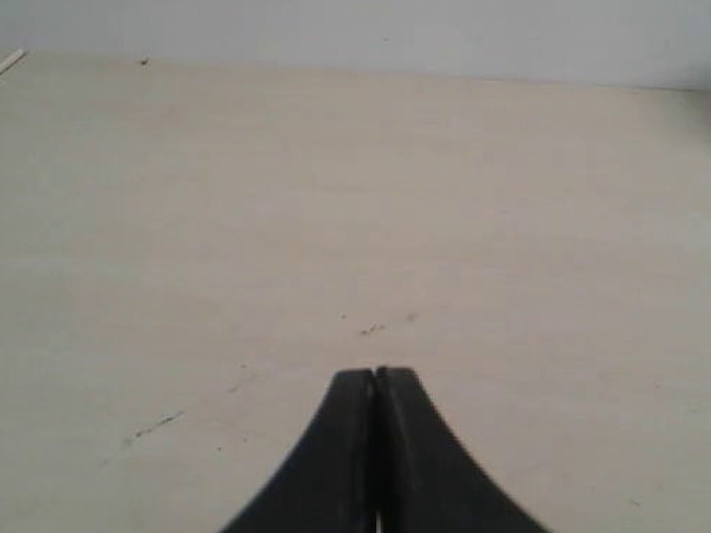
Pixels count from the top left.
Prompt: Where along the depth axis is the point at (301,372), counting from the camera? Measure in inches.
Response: 14.1 in

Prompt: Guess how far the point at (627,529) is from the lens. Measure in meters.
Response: 0.294 m

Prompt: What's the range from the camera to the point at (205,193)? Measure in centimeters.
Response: 48.9 cm

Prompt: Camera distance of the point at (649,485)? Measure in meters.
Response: 0.311 m

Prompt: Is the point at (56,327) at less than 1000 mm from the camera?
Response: yes

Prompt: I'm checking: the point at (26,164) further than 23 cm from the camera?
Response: yes

